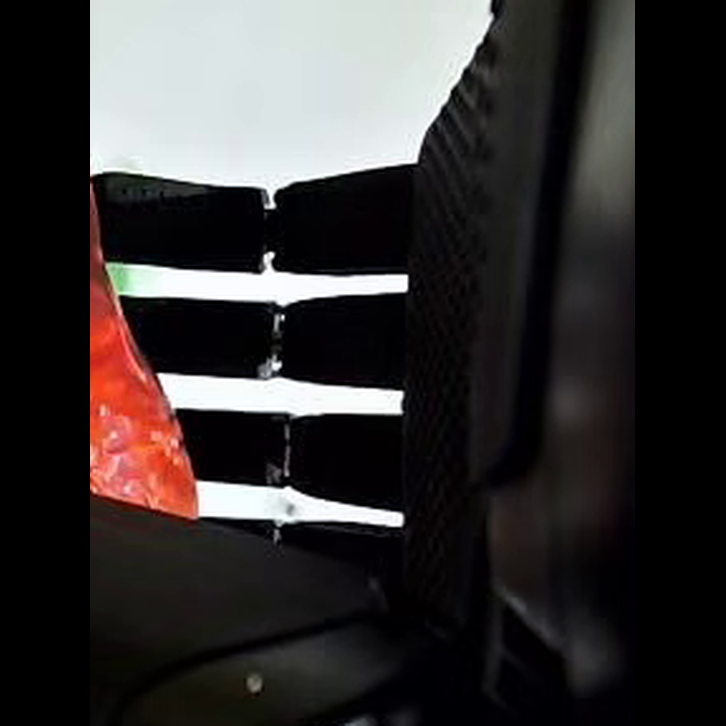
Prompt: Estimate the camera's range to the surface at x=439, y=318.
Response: 3.1 inches

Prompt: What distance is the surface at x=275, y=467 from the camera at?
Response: 5.7 inches

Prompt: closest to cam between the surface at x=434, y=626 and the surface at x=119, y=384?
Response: the surface at x=434, y=626

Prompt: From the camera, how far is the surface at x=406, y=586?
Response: 3.1 inches

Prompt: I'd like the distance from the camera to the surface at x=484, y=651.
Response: 2.4 inches

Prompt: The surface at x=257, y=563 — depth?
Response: 2.5 inches

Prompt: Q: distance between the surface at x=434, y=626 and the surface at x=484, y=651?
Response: 0.2 inches

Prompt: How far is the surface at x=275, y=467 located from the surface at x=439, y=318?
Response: 2.9 inches

